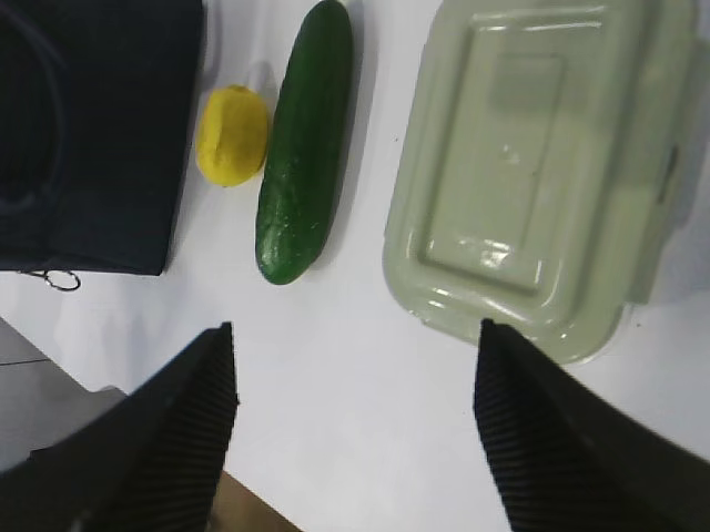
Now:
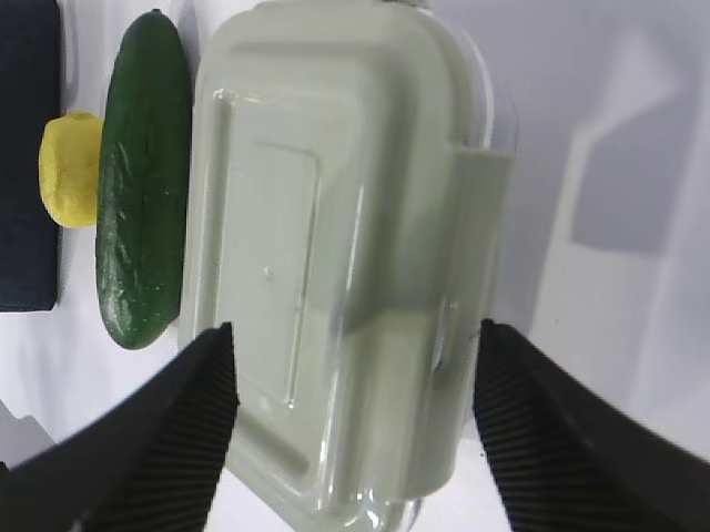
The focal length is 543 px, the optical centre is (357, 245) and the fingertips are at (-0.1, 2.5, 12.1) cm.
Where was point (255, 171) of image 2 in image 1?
[498, 76]
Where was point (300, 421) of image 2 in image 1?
[531, 259]
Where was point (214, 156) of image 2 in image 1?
[456, 70]
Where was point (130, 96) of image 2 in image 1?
[312, 64]
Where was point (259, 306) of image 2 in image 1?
[493, 180]
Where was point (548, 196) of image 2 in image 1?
out of view
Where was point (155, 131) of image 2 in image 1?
[331, 94]
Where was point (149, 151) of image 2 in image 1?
[324, 109]
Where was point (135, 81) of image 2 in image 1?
[319, 50]
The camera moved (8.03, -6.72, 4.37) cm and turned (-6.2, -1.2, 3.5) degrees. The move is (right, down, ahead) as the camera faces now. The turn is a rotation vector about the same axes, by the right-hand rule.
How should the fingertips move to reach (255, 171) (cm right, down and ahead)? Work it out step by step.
Match in image 1: (498, 76)
Lens distortion: small
Without the rotation = (498, 76) rotated by (6.2, 1.2, -3.5) degrees = (503, -1)
Parallax in x = 503 - 255 = 248 px
Pixels from centre = 503 - 357 = 146 px
Depth = (focal length * move right - pixels from centre * move ahead) / parallax = (543 * 8.03 - 146 * 4.37) / 248 = (4360.29 - 638.02) / 248 = 3722.27 / 248 = 15.0 cm
Right of the camera = (x - centre x) * depth / focal length = (255 - 357) * 15.0 / 543 = -2.8 cm
Down from the camera = (y - centre y) * depth / focal length = (171 - 245) * 15.0 / 543 = -2.0 cm
Offset = (right, down, depth) - fingertips = (-2.8, -2.0, 15.0) - (-0.1, 2.5, 12.1) = (-2.7, -4.5, 2.9) cm
Between the fingers? no
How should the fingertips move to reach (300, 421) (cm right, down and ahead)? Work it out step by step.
Match in image 1: (531, 259)
Lens distortion: small
Without the rotation = (531, 259) rotated by (6.2, 1.2, -3.5) degrees = (543, 189)
Parallax in x = 543 - 300 = 243 px
Pixels from centre = 543 - 357 = 186 px
Depth = (focal length * move right - pixels from centre * move ahead) / parallax = (543 * 8.03 - 186 * 4.37) / 243 = (4360.29 - 812.82) / 243 = 3547.47 / 243 = 14.6 cm
Right of the camera = (x - centre x) * depth / focal length = (300 - 357) * 14.6 / 543 = -1.5 cm
Down from the camera = (y - centre y) * depth / focal length = (421 - 245) * 14.6 / 543 = 4.7 cm
Offset = (right, down, depth) - fingertips = (-1.5, 4.7, 14.6) - (-0.1, 2.5, 12.1) = (-1.4, 2.2, 2.5) cm
Between the fingers? no
